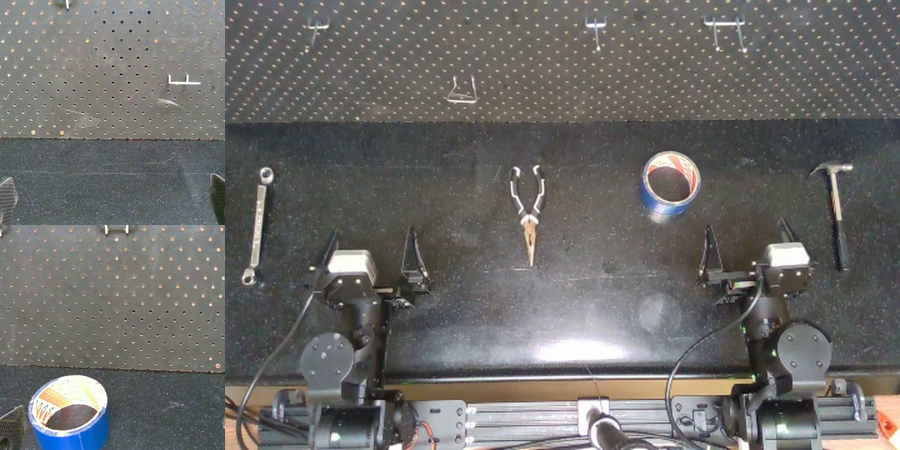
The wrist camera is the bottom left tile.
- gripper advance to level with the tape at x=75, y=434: 6.5 centimeters
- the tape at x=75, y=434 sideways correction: 5.1 centimeters to the left
